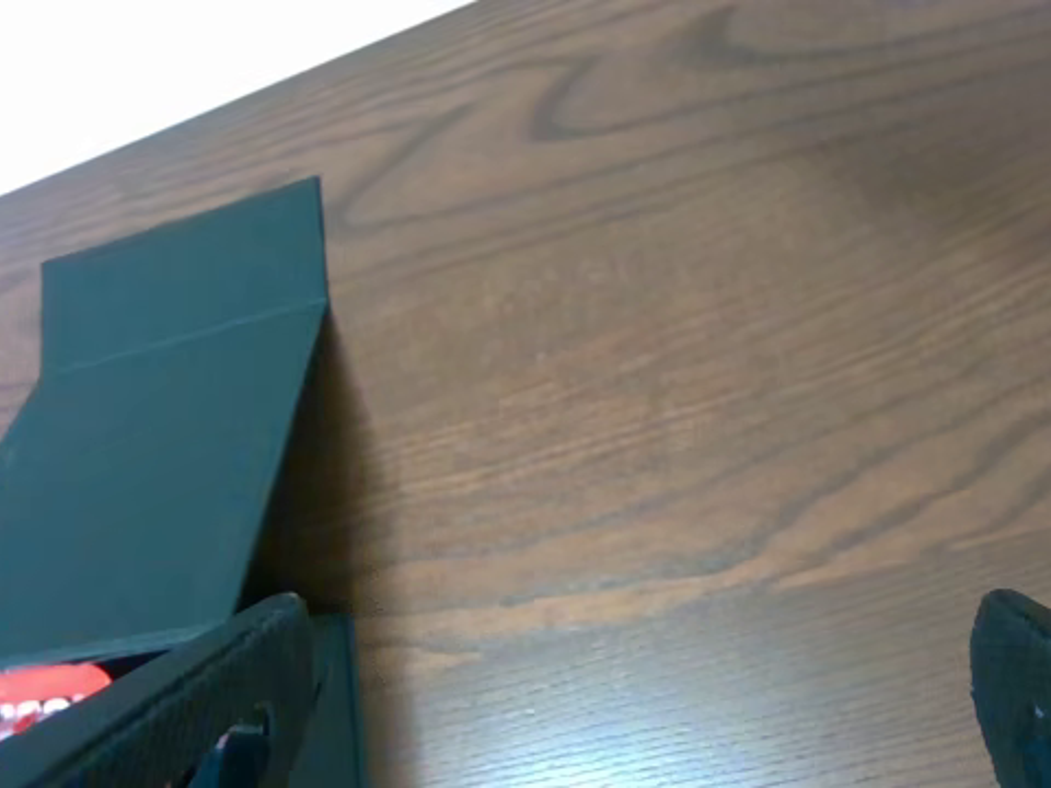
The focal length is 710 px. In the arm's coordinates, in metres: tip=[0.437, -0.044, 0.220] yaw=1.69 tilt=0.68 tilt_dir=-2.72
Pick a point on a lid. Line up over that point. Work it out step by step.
Lid: at (97, 546)
Going straight down, the gripper lands at: (758, 578)
Gap right in the image ≈ -0.296 m
Gap up in the image ≈ 0.012 m
Image right, in the arm's axes = (cos(yaw), sin(yaw)) = (cos(1.69), sin(1.69)) = (-0.119, 0.993)
Image up, in the arm's axes = (-sin(yaw), cos(yaw)) = (-0.993, -0.119)
Move = gap right · image right + gap up · image up = -0.296 · (-0.119, 0.993) + 0.012 · (-0.993, -0.119) = (0.023, -0.295) m
New position = tip + move = (0.437, -0.044) + (0.023, -0.295) = (0.460, -0.339) m
Distance to move = √(0.023² + (-0.295)²) = 0.296 m
Lined up already (within 0.02 m)? 0.296 ≥ 0.02, so no
